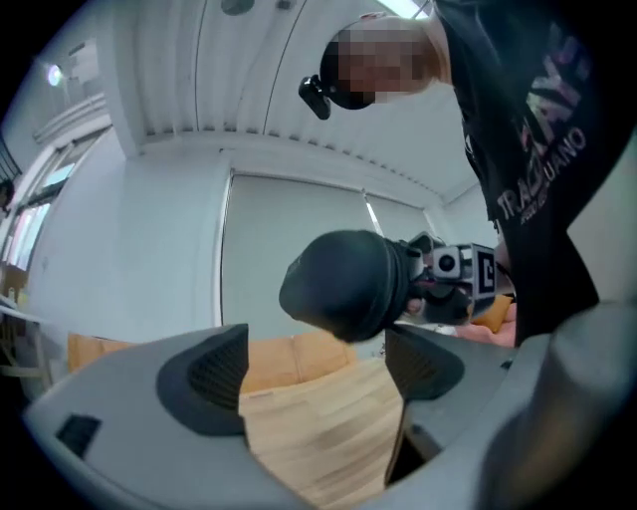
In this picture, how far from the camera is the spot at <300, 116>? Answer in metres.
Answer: roughly 1.248 metres
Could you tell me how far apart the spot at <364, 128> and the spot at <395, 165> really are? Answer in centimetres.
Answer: roughly 85.5 centimetres
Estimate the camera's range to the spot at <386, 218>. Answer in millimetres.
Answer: roughly 1860 millimetres
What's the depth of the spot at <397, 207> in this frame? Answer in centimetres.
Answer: roughly 207.0 centimetres
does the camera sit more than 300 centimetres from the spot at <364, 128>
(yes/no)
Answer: no
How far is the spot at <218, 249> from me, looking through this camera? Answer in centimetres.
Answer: roughly 83.6 centimetres
